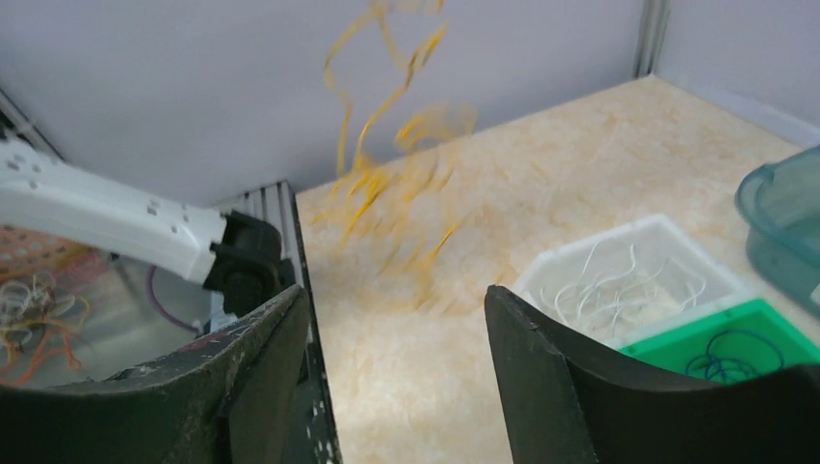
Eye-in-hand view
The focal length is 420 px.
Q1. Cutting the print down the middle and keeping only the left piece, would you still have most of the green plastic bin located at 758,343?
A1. No.

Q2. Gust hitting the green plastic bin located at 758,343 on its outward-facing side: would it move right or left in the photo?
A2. Left.

